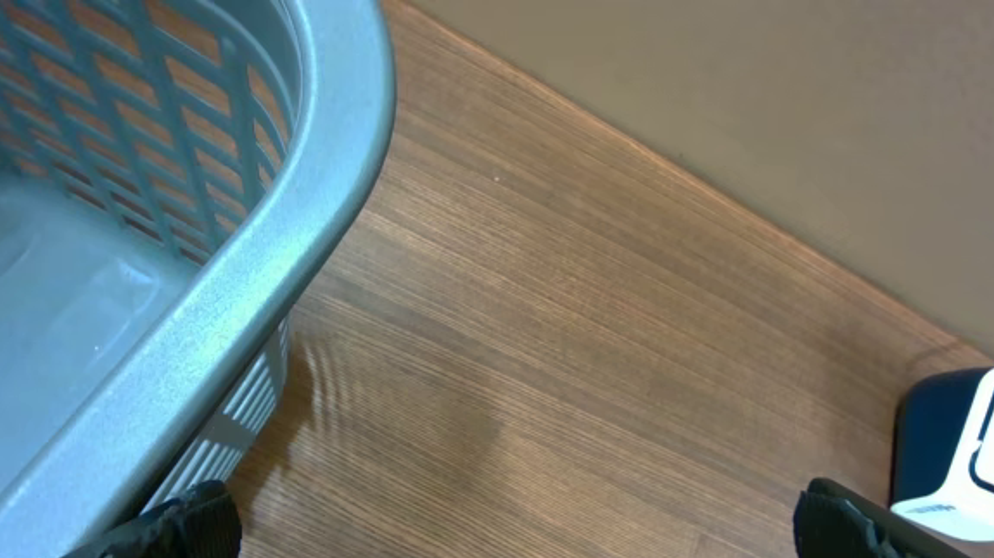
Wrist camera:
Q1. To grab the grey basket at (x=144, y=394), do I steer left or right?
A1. For the grey basket at (x=144, y=394), it's left.

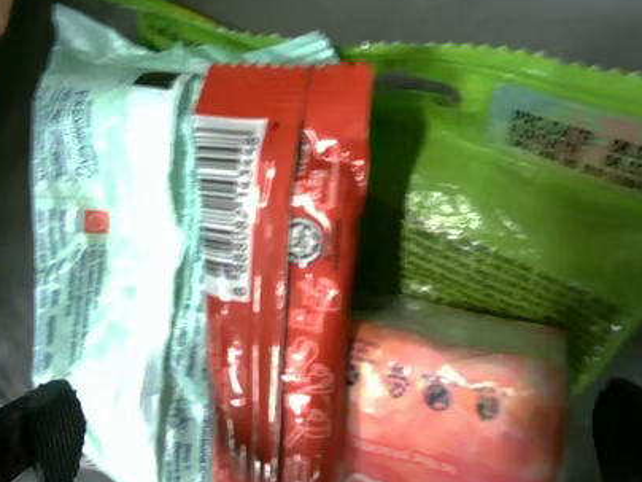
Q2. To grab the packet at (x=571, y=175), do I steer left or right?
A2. For the packet at (x=571, y=175), it's right.

